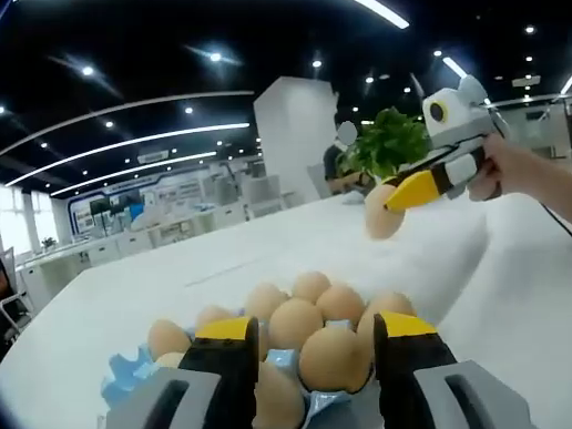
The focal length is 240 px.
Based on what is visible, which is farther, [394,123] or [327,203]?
[327,203]

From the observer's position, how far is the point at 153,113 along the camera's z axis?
3.681 m

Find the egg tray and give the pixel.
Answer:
[125,375]

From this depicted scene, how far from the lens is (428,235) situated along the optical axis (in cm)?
37.1

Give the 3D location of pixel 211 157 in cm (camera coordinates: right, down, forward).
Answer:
(-176.2, -129.3, 518.1)

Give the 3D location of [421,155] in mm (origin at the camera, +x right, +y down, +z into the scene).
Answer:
(482, -210, 720)

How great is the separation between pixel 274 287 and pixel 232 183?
3354mm

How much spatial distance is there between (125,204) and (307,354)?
579.2 cm

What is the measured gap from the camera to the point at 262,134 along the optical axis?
4092 millimetres

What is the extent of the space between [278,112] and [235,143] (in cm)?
200.6

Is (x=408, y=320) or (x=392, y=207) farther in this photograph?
(x=392, y=207)

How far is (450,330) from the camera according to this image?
0.472 feet

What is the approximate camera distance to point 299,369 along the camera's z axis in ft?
0.374

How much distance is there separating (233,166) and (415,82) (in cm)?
439.2

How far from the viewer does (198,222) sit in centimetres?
279.0

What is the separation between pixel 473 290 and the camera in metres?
0.177

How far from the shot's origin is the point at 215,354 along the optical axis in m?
0.075

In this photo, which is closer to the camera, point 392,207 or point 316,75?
point 392,207
